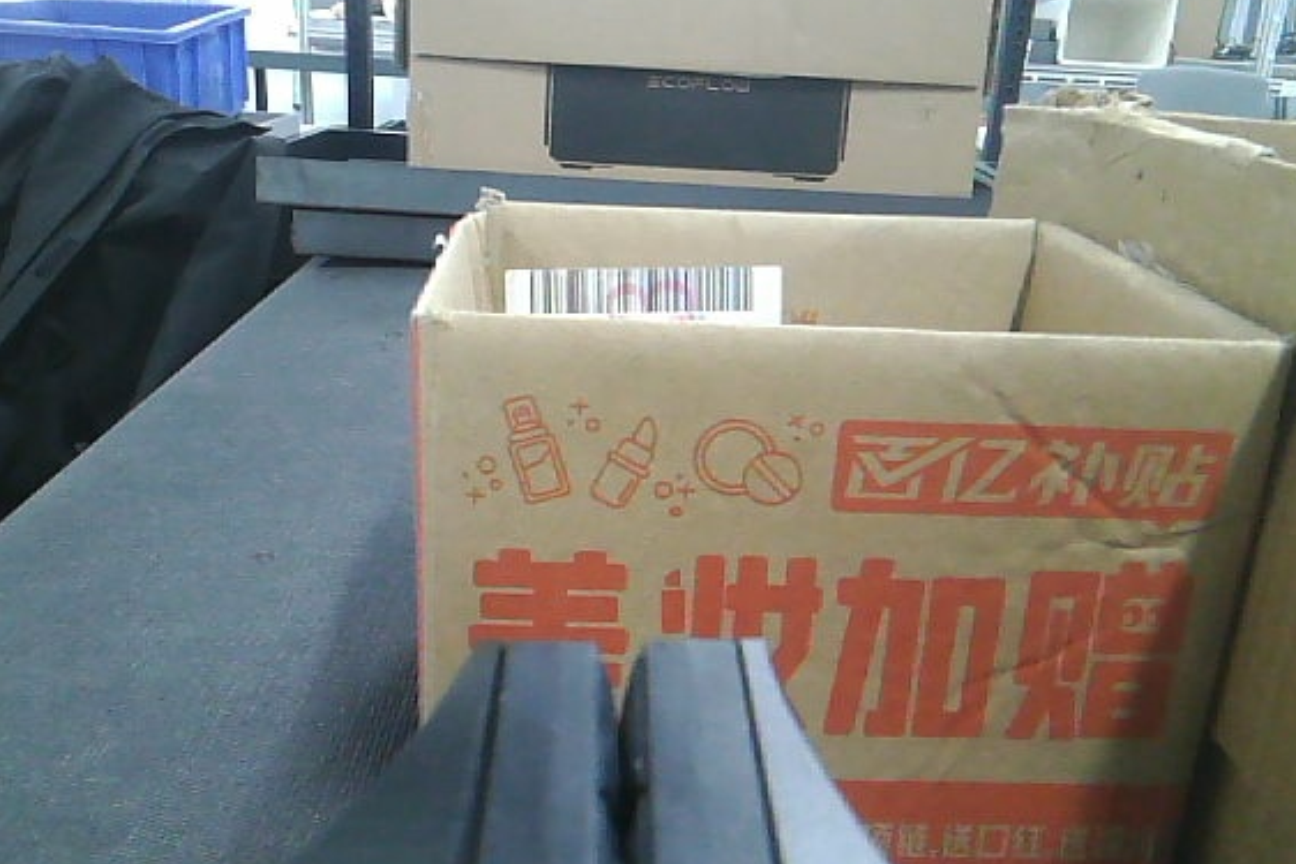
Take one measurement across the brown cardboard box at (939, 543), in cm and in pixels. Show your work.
Actual size ≈ 20.4 cm
Endpoints: (420, 435), (1231, 605)
Size in the image = √((1231 − 420)² + (605 − 435)²) = 829 px
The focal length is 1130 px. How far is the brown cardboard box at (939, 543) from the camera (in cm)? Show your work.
Depth = focal length × actual size ÷ size in the image = 1130 × 20.4 ÷ 829 = 27.8 cm
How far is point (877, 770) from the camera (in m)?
0.297
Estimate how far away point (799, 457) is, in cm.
26.7
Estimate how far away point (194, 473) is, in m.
0.545
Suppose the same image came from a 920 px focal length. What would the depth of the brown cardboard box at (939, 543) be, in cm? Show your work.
Depth = focal length × actual size ÷ size in the image = 920 × 20.4 ÷ 829 = 22.6 cm
